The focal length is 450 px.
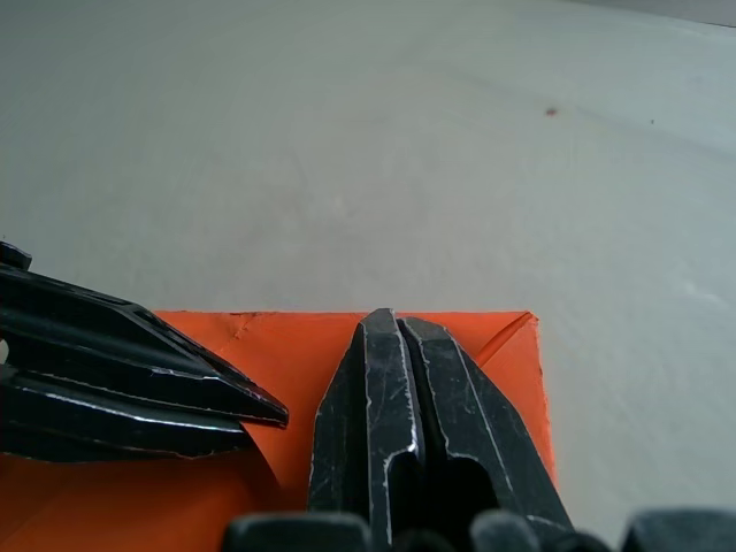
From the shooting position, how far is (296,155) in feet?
0.516

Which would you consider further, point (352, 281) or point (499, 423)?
point (352, 281)

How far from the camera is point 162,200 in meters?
0.155

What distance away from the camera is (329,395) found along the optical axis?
74 mm

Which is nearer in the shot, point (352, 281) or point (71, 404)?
point (71, 404)

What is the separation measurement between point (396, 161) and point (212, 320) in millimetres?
75

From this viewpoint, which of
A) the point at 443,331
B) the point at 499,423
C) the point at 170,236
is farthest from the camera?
the point at 170,236

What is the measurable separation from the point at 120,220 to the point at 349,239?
0.268 ft

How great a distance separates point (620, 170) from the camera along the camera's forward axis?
12.7cm

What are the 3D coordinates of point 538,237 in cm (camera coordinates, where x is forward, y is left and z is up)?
(11.9, -4.5, 1.0)

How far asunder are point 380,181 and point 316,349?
6.0cm

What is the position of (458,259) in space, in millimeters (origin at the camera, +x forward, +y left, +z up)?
(121, -24, 4)

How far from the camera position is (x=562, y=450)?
0.088 m

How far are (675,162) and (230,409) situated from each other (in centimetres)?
13.3

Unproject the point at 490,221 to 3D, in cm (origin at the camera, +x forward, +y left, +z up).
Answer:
(12.6, -3.4, 1.4)

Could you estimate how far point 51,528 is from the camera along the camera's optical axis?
0.092 meters

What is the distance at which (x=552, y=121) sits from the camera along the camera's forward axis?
14.3cm

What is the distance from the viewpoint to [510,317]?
10.7 cm

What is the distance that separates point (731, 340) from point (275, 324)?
0.104 meters

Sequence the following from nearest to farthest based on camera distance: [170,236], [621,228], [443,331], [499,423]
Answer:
1. [499,423]
2. [443,331]
3. [621,228]
4. [170,236]

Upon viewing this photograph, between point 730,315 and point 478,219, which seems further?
point 478,219

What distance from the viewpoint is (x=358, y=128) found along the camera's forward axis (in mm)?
160

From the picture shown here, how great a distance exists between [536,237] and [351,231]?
0.052 meters
